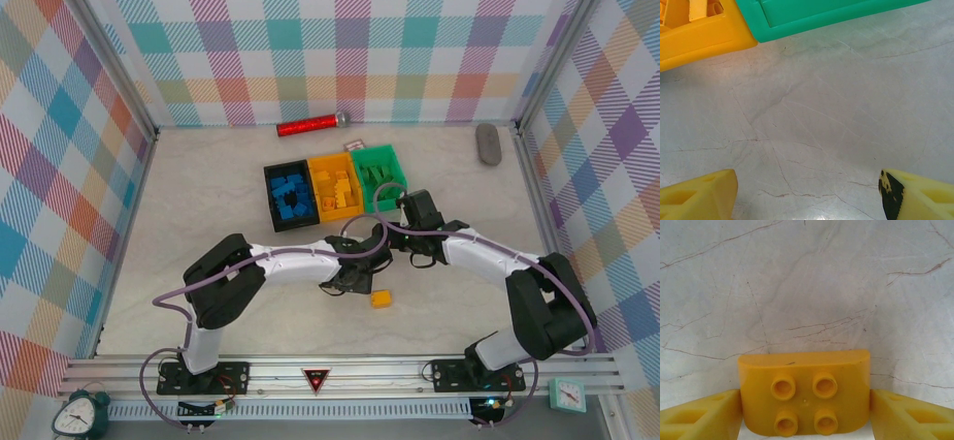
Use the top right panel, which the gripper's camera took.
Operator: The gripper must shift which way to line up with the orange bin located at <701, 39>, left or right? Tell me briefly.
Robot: For the orange bin located at <701, 39>, it's left.
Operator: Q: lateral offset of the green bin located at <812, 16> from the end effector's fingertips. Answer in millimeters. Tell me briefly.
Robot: From here, 3mm to the right.
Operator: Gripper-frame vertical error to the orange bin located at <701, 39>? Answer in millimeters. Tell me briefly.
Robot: Target offset 60mm up.
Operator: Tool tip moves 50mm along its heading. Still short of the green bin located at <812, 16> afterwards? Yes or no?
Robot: yes
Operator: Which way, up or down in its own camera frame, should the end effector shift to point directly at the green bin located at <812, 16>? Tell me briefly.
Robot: Shift up.
